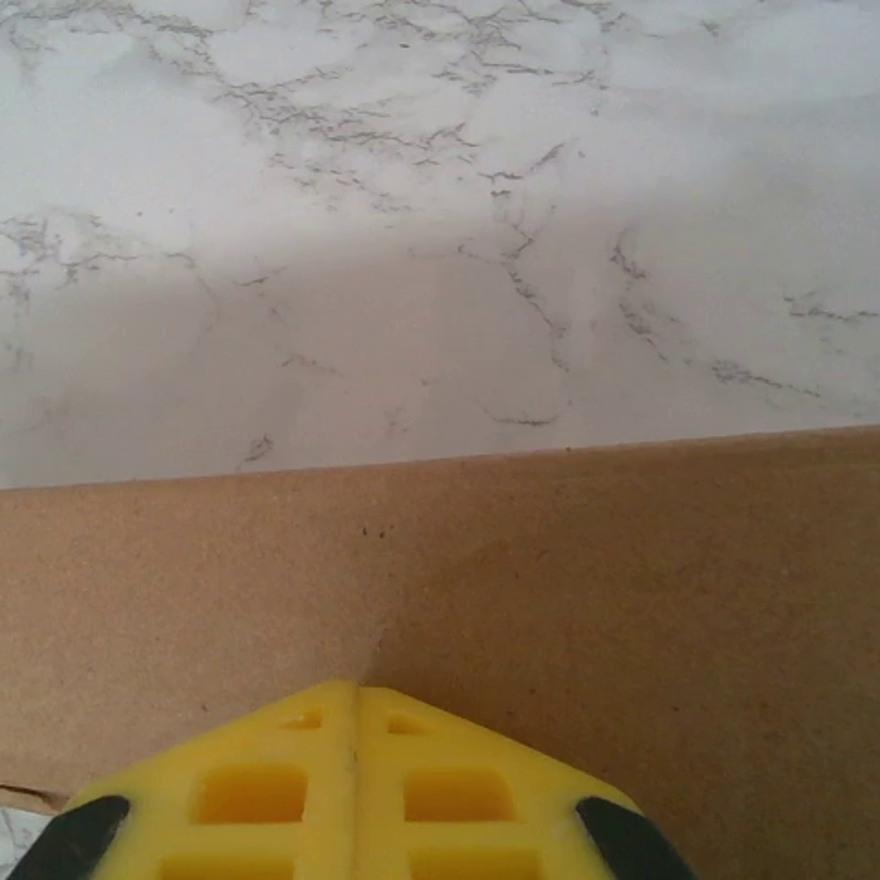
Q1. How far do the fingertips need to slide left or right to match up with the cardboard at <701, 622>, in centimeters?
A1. right: 4.6

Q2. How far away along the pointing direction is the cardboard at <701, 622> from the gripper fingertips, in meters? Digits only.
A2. 0.008

